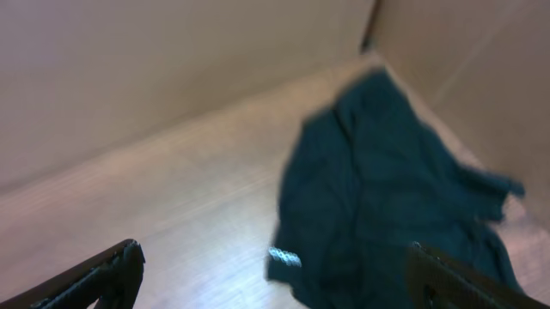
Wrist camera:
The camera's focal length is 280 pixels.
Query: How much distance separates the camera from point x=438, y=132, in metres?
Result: 0.459 metres
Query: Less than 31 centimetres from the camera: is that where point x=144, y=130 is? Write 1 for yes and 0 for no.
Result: 0
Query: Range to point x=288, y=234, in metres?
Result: 0.372 metres
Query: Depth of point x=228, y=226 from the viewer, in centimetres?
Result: 39.1 centimetres
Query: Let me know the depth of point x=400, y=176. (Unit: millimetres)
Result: 397 millimetres
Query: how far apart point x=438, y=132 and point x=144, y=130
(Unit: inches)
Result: 19.2 inches
